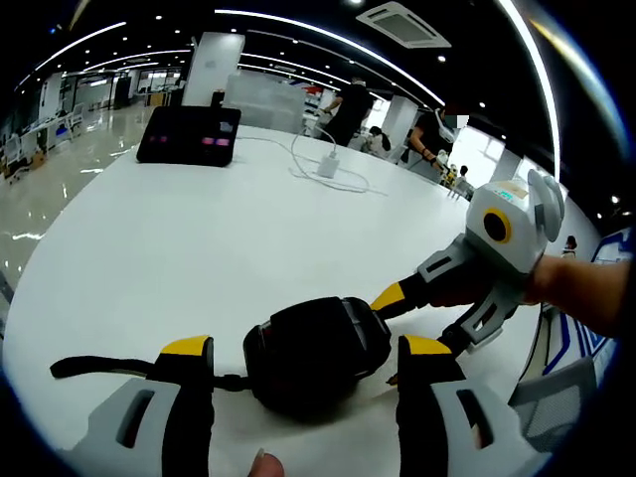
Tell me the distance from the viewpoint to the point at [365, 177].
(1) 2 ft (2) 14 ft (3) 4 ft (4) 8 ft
(1) 2 ft

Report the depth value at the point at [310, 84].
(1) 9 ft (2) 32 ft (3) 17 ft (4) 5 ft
(3) 17 ft

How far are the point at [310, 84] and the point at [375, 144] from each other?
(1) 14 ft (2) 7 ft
(1) 14 ft

